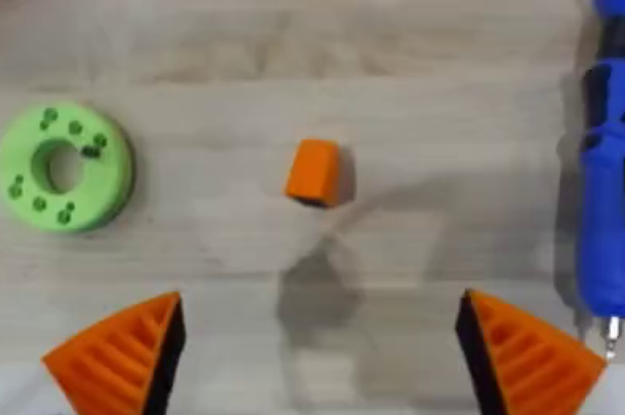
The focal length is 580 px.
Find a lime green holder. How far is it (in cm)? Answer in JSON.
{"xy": [49, 127], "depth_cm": 38.4}
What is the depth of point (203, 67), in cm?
39.3
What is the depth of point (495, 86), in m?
0.375
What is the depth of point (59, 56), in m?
0.402
